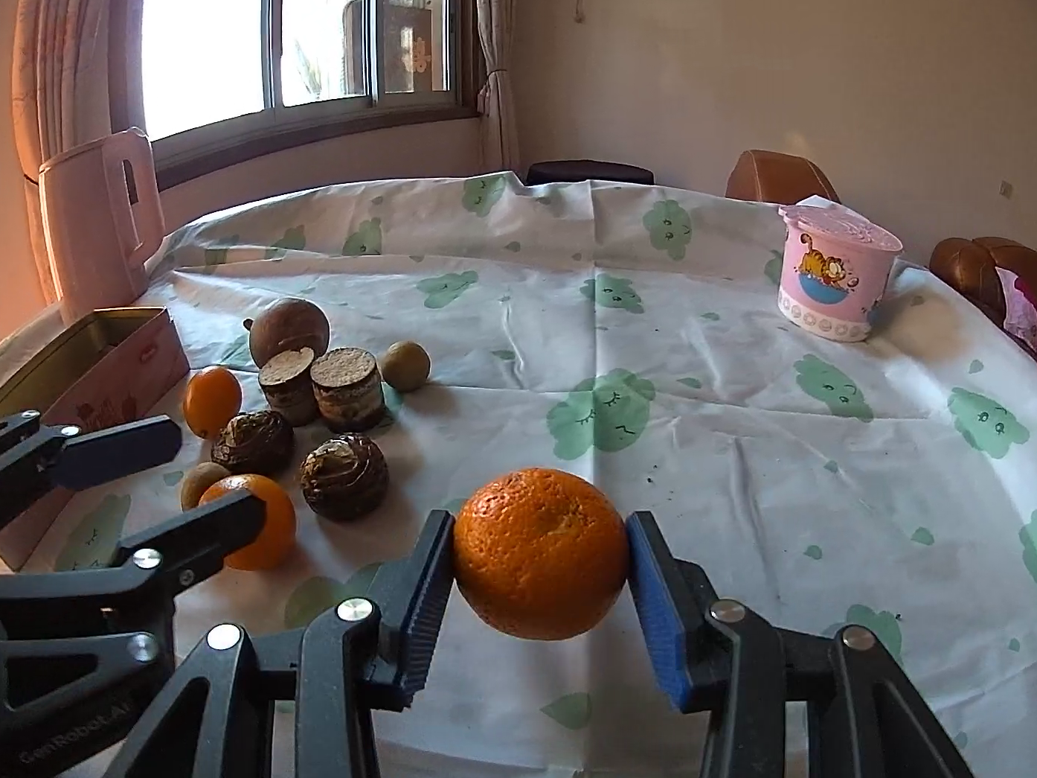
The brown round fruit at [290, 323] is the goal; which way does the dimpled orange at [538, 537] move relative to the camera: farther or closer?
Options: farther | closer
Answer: farther
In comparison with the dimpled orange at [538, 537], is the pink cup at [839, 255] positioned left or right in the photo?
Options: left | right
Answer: right
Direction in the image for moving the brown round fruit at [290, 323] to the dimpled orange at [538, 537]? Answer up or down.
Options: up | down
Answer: down
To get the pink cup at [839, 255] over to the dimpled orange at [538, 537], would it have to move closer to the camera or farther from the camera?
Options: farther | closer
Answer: closer
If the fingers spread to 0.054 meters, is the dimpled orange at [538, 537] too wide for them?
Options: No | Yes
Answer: No
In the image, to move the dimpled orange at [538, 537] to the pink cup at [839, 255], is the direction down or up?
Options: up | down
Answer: up
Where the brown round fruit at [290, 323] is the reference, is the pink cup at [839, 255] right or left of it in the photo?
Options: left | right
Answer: right
